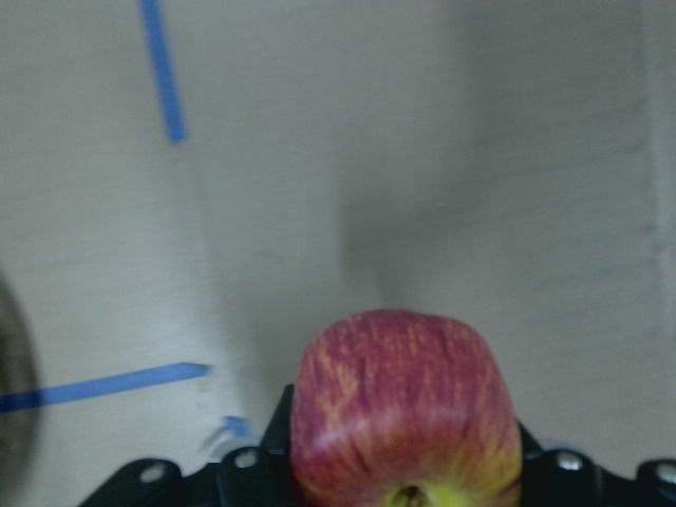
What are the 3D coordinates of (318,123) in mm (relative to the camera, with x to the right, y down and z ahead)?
(-11, -59, 223)

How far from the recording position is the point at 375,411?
0.110 meters

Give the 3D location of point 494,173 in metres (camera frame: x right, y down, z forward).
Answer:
(0.070, -0.036, 0.226)

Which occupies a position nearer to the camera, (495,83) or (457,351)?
(457,351)

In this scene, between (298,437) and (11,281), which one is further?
(11,281)

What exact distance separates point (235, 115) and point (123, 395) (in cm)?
14.6

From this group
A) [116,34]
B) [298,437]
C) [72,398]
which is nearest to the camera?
[298,437]

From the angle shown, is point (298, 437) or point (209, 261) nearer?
point (298, 437)

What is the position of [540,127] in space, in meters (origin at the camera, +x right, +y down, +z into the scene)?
(0.090, -0.057, 0.224)

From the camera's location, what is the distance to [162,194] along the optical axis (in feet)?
0.748

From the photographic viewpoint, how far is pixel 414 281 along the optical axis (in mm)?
232

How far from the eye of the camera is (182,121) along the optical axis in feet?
0.733

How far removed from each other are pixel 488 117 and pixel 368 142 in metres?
0.056

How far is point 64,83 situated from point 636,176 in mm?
266

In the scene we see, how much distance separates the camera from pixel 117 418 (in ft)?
0.788

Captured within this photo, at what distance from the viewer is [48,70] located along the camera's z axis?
0.220 metres

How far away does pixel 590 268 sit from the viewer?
9.12 inches

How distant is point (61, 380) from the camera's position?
0.781 feet

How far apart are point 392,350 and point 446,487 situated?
3.3cm

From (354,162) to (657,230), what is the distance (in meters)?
0.147

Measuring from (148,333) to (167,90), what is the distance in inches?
4.50

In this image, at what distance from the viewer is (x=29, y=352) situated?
23.6cm

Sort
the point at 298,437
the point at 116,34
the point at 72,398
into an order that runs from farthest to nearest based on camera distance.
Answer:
the point at 72,398
the point at 116,34
the point at 298,437
